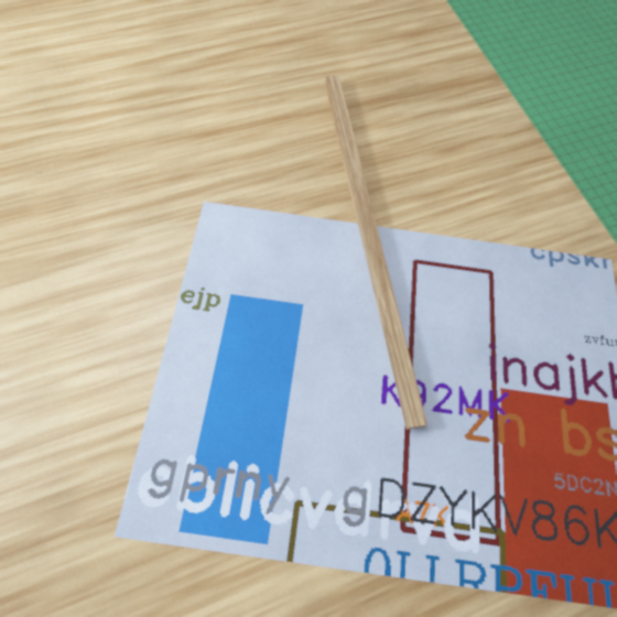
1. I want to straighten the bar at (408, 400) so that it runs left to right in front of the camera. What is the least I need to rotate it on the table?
81°.
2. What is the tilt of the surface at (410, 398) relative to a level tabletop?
1°.
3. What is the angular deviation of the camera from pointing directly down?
23°.
